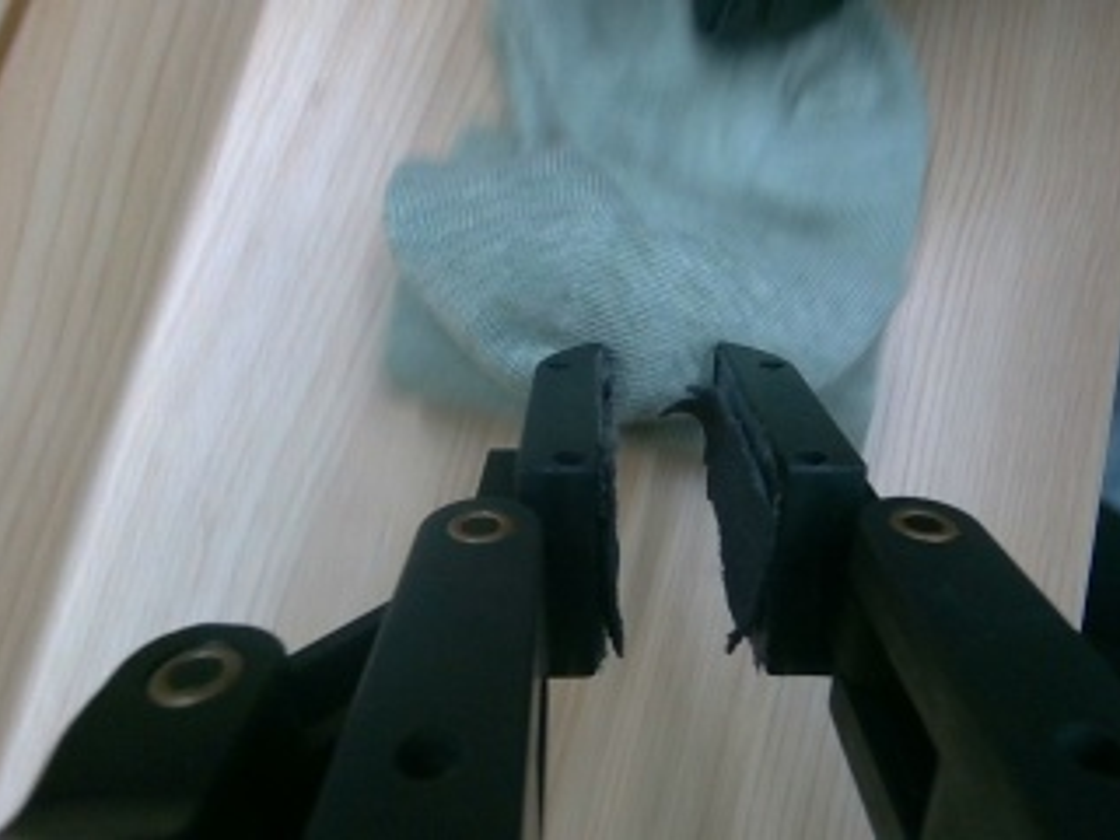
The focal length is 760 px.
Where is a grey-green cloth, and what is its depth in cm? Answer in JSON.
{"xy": [680, 211], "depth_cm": 13.0}
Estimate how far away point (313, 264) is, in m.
0.139
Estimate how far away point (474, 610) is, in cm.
6.3
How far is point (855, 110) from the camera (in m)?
0.138
